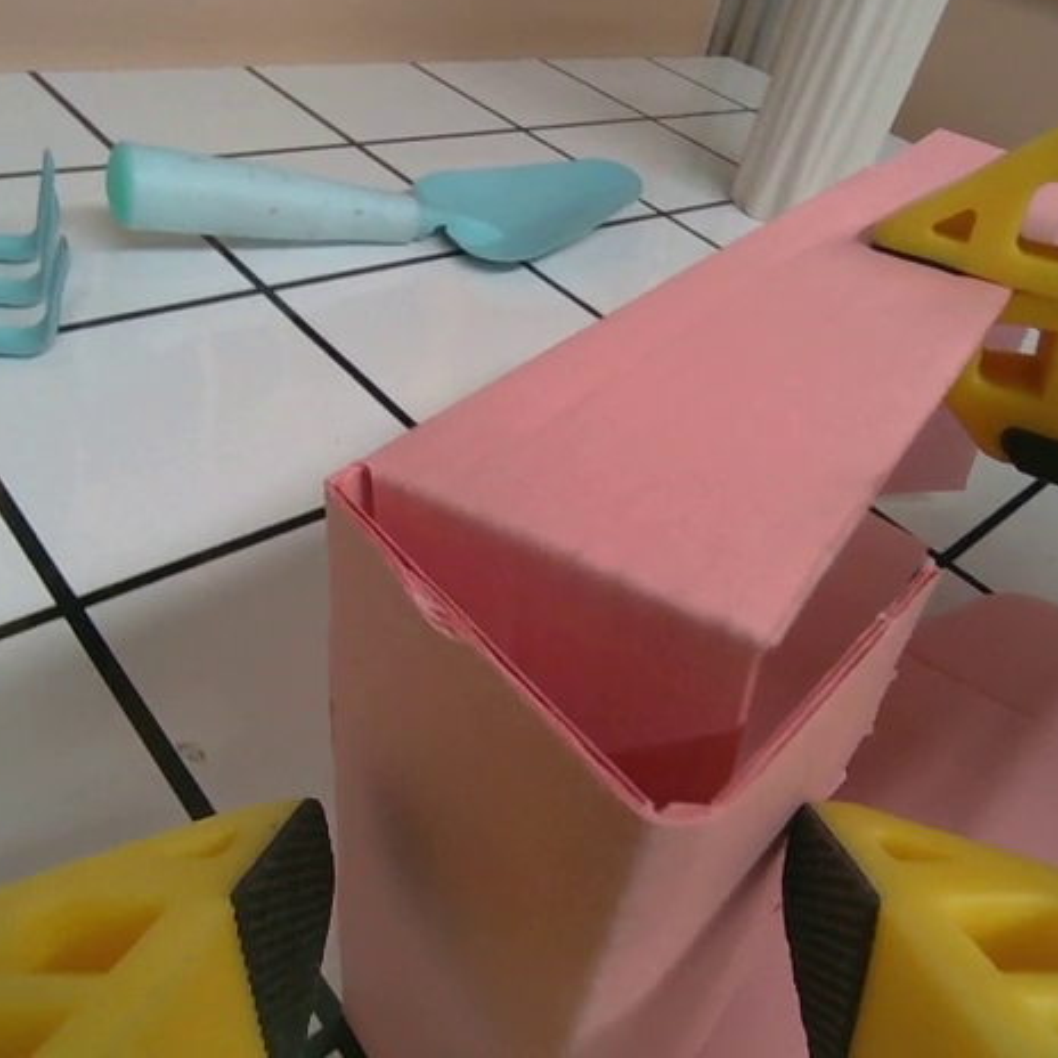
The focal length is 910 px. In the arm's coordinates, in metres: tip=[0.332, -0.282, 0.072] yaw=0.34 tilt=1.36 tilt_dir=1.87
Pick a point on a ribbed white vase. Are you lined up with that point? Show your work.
Ribbed white vase: pixel (863, 19)
Going straight down, the gripper lands at: (556, 844)
Gap right in the picture ≈ 0.122 m
Gap up in the picture ≈ 0.362 m
Picture right, in the arm's axes = (cos(yaw), sin(yaw)) = (cos(0.34), sin(0.34)) = (0.943, 0.333)
Picture up, in the arm's axes = (-sin(yaw), cos(yaw)) = (-0.333, 0.943)
Move = gap right * picture right + gap up * picture up = 0.122 * (0.943, 0.333) + 0.362 * (-0.333, 0.943) = (-0.006, 0.382) m
Goal = tip + move = (0.332, -0.282) + (-0.006, 0.382) = (0.326, 0.100) m
Distance to move = sqrt((-0.006)^2 + 0.382^2) = 0.382 m
Lined up (within 0.02 m)? 0.382 >= 0.02, so no
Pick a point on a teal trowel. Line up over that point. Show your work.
Teal trowel: pixel (518, 213)
Going straight down, the gripper lands at: (556, 844)
Gap right in the picture ≈ -0.003 m
Gap up in the picture ≈ 0.299 m
Picture right, in the arm's axes = (cos(yaw), sin(yaw)) = (cos(0.34), sin(0.34)) = (0.943, 0.333)
Picture up, in the arm's axes = (-sin(yaw), cos(yaw)) = (-0.333, 0.943)
Move = gap right * picture right + gap up * picture up = -0.003 * (0.943, 0.333) + 0.299 * (-0.333, 0.943) = (-0.102, 0.281) m
Goal = tip + move = (0.332, -0.282) + (-0.102, 0.281) = (0.230, -0.001) m
Distance to move = sqrt((-0.102)^2 + 0.281^2) = 0.299 m
Already lined up (within 0.02 m)? 0.299 >= 0.02, so no
